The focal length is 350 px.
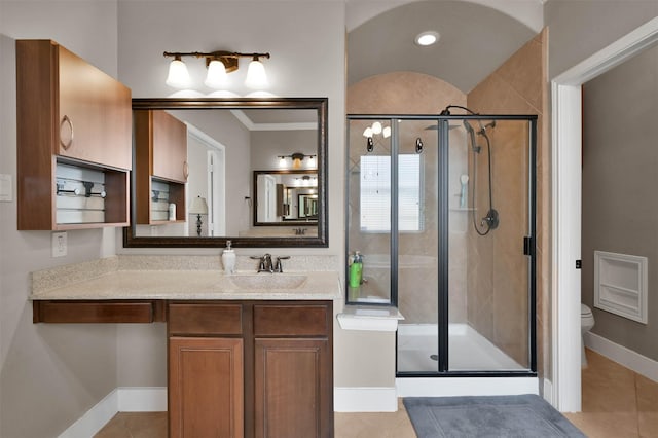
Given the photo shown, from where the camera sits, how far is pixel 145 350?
221 cm

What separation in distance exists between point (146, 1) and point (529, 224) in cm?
283

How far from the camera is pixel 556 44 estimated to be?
2.16m

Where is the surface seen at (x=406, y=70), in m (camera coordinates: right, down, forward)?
(0.70, -1.34, 3.14)

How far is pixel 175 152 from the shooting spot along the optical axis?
2.22 metres

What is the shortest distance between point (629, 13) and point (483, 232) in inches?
57.3

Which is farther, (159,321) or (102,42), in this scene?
(102,42)

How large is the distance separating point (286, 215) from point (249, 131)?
58 centimetres

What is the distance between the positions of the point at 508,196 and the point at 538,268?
54cm

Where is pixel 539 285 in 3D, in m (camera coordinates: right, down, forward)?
(1.38, 0.43, 2.29)

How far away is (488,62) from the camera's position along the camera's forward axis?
9.01ft

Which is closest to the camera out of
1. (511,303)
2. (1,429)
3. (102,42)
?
(1,429)

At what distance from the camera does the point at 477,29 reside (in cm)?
248

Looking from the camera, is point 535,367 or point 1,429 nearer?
point 1,429

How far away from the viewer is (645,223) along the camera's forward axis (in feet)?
8.51

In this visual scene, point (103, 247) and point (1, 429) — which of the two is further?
point (103, 247)

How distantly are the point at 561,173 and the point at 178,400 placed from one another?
2.44 meters

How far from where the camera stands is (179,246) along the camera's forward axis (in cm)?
220

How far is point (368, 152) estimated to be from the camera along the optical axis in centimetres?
238

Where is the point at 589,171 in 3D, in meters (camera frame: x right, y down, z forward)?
(2.30, -0.42, 3.09)

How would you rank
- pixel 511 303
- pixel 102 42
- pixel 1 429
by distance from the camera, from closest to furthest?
pixel 1 429 → pixel 102 42 → pixel 511 303

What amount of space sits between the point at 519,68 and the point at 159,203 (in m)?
2.63

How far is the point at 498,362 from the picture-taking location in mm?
2449
